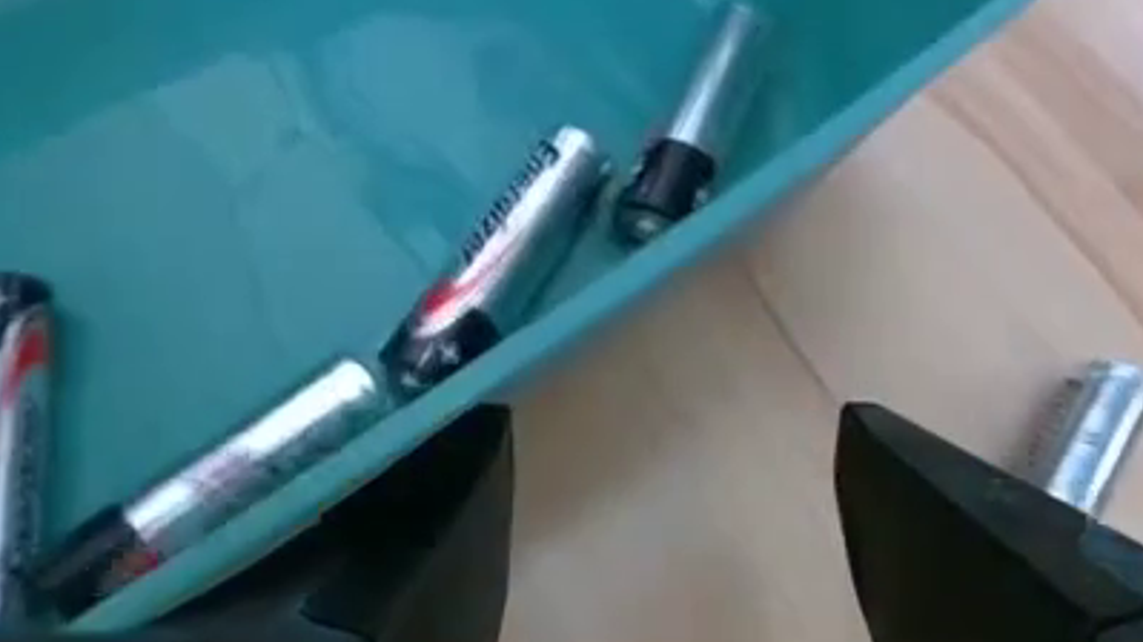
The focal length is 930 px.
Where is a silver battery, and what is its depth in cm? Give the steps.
Position in the image: (1101, 408)
Edges: (1049, 408), (1131, 450)
Size in the image = sqrt((1131 - 1049)**2 + (450 - 408)**2) = 92 px
Real size ~ 1.5 cm
Depth = focal length * real size / size in the image = 930 * 1.5 / 92 = 15.2 cm
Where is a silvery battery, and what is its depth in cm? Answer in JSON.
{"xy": [127, 540], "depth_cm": 12.7}
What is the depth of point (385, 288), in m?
0.154
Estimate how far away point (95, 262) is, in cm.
15.1
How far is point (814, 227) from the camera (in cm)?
17.0
